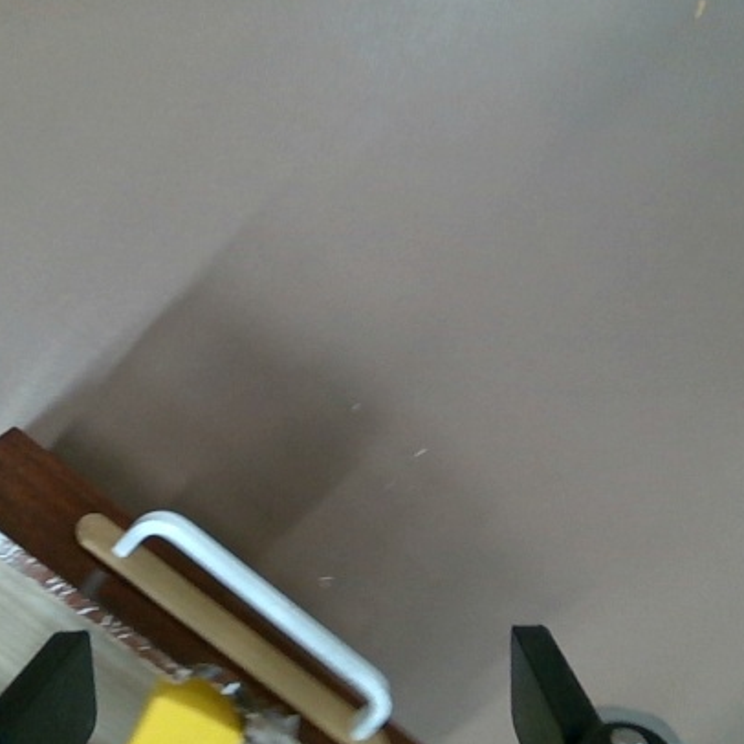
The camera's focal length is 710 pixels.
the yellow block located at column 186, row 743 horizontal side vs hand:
left
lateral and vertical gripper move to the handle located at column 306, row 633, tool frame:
left 1.0 cm, down 8.8 cm
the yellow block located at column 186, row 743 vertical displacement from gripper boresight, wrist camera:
down 13.1 cm
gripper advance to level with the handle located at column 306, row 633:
18.5 cm
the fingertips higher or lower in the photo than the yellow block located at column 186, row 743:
higher
